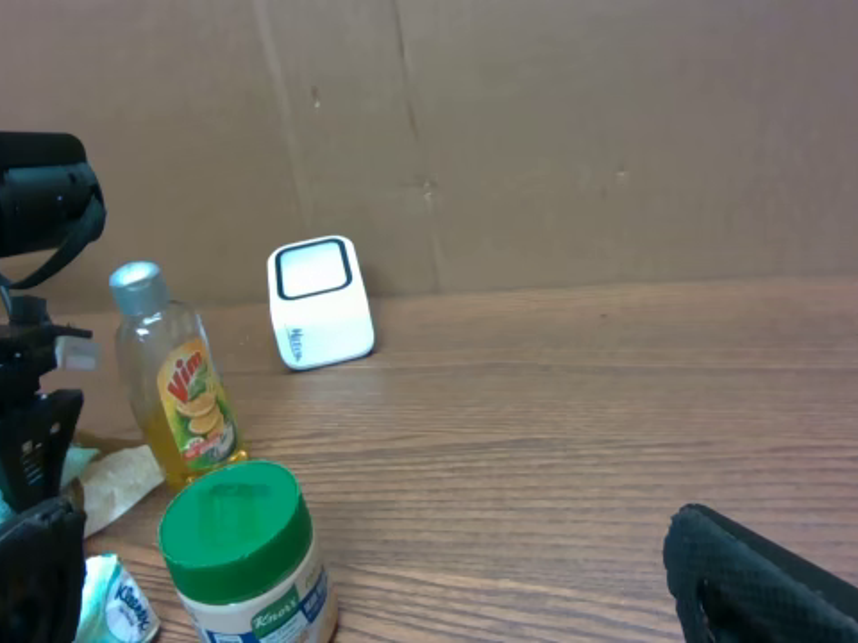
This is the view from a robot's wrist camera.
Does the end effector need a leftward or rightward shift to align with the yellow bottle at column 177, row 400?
left

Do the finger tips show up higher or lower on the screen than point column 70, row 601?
higher

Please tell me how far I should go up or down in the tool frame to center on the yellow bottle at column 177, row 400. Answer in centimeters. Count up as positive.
-13.1

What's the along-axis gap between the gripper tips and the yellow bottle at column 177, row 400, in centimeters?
24.4

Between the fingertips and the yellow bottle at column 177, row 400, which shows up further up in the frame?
the yellow bottle at column 177, row 400

